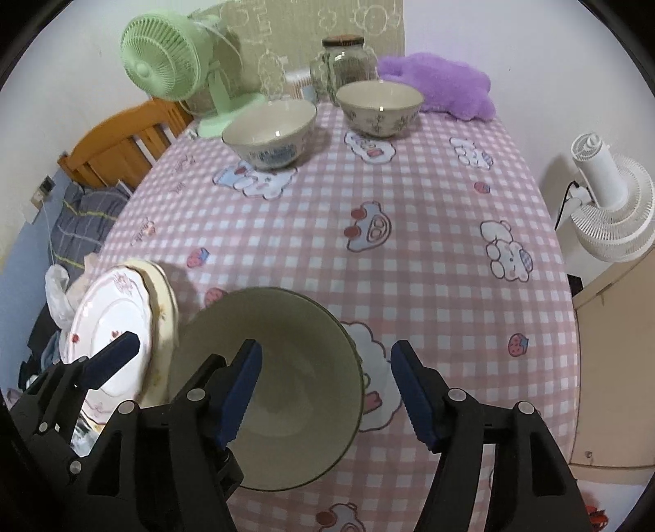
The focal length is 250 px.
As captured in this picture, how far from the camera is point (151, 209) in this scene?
0.336 meters

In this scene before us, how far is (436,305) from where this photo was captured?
0.685ft

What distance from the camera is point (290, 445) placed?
128 millimetres

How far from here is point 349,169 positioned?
0.985 feet

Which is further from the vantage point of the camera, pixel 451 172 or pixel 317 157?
pixel 317 157

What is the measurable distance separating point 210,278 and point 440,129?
40.5cm

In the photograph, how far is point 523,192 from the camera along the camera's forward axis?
254 millimetres

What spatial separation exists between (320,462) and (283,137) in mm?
291

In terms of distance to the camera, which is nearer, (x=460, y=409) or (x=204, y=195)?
(x=460, y=409)

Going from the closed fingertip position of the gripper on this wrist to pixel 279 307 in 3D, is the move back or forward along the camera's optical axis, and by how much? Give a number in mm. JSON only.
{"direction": "forward", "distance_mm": 22}

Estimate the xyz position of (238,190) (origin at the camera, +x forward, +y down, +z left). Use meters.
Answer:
(0.313, -0.123, 0.118)

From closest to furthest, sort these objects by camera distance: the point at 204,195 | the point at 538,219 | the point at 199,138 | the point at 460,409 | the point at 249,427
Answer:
the point at 460,409
the point at 249,427
the point at 538,219
the point at 204,195
the point at 199,138

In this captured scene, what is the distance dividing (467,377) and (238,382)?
184 millimetres

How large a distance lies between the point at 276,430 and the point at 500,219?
309mm

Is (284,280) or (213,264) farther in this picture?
(213,264)

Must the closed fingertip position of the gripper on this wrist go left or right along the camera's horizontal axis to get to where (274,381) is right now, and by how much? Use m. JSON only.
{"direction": "left", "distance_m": 0.034}

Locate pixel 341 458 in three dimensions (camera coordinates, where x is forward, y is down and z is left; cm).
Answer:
(10.9, 9.4, -0.8)

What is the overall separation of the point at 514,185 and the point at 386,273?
244 mm

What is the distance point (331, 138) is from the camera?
33.9 centimetres

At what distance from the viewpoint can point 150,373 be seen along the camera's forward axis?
168mm

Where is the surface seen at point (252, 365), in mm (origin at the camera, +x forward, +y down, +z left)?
(99, 36, 30)

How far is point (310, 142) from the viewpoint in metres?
0.339

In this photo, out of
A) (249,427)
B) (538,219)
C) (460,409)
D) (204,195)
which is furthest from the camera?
(204,195)

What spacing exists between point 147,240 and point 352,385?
0.348 metres

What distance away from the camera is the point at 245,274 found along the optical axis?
25.0 cm

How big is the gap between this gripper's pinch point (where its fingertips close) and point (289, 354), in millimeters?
35

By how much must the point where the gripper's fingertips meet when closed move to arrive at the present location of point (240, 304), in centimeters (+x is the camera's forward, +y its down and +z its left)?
(2.7, -2.1, 5.6)
